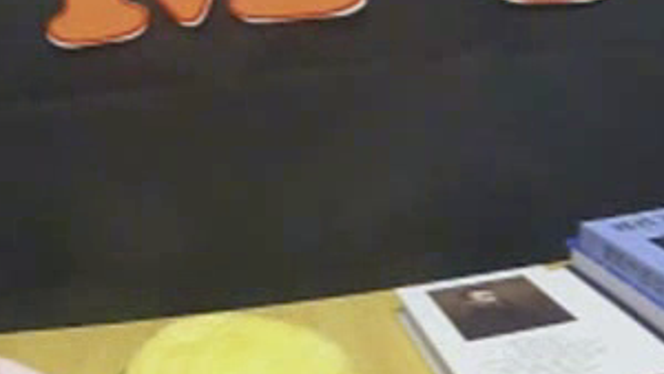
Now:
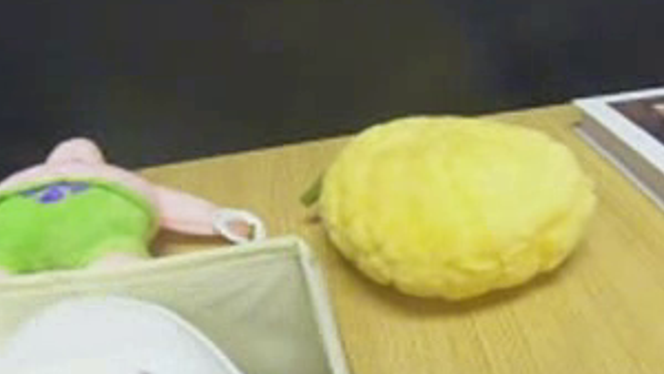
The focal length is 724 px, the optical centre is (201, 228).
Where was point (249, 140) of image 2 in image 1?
[105, 310]
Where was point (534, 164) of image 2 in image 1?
[291, 366]
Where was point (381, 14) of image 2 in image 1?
[237, 194]
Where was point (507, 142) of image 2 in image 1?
[277, 344]
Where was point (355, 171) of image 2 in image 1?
[148, 362]
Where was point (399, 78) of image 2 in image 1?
[256, 256]
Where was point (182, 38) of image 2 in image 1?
[55, 208]
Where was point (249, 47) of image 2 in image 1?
[114, 220]
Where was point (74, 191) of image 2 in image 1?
out of view
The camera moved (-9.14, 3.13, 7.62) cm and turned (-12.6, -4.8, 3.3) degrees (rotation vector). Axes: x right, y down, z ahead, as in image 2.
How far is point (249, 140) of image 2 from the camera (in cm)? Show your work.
Match in image 1: (105, 310)
Lens distortion: too large to triangulate
Depth by eye ≈ 84.3 cm
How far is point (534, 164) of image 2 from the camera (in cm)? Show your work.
Match in image 1: (291, 366)
Lens distortion: too large to triangulate
Depth by eye ≈ 39.0 cm
